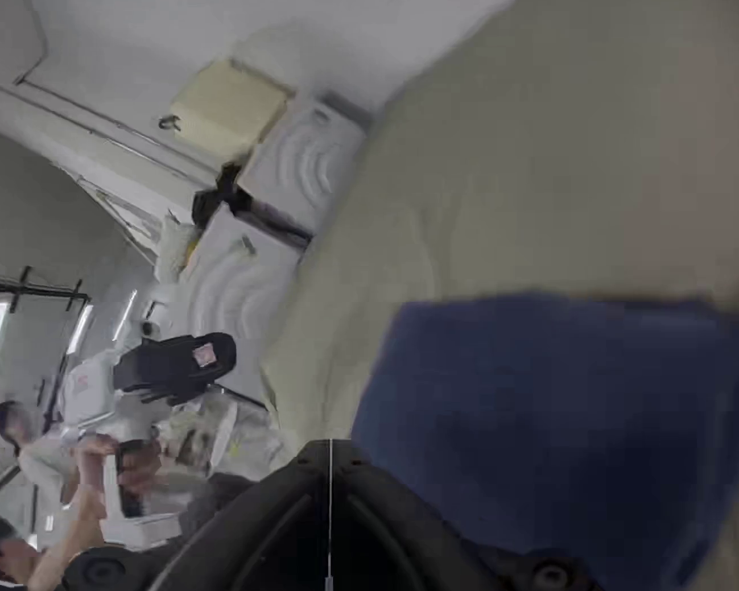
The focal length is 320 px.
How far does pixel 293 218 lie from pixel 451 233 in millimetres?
936

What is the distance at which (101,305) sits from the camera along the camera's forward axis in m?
3.376

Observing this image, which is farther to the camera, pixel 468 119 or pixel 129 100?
pixel 129 100

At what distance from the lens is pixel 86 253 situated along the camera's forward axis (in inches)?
120.31

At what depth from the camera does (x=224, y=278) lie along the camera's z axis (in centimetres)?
101.8

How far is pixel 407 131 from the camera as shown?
627 mm

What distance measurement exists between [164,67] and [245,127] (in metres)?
0.899

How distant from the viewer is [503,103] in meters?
0.315

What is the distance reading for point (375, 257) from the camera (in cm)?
45.7

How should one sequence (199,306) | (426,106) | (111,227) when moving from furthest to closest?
(111,227), (199,306), (426,106)

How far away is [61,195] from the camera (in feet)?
8.053

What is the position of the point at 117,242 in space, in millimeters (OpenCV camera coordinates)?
(-3337, -741, 3404)

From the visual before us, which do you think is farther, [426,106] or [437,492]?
[426,106]

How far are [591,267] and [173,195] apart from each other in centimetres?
217.2

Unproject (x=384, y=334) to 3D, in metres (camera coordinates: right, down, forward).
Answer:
(0.016, 0.041, 0.341)

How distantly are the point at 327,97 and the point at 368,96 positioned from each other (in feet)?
0.706

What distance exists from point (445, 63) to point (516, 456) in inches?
32.10

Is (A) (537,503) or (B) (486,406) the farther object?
(B) (486,406)

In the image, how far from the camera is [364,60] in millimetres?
1094

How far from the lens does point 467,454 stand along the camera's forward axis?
172 millimetres

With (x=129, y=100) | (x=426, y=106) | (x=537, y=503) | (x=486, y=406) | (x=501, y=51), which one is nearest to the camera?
(x=537, y=503)

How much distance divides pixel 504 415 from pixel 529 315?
6.1cm

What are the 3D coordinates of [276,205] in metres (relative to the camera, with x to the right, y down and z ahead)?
(-0.331, -0.329, 1.105)
